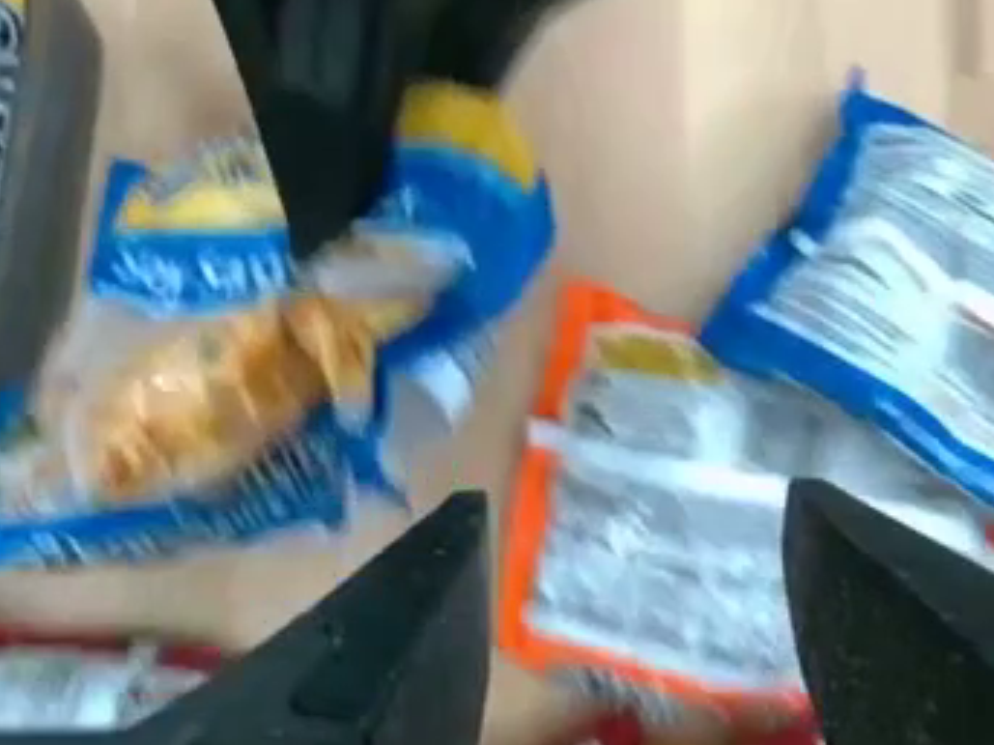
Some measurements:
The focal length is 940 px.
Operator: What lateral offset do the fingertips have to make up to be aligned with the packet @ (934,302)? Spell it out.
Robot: One hundred three millimetres right
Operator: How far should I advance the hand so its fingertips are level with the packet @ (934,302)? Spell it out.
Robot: One hundred sixty-four millimetres
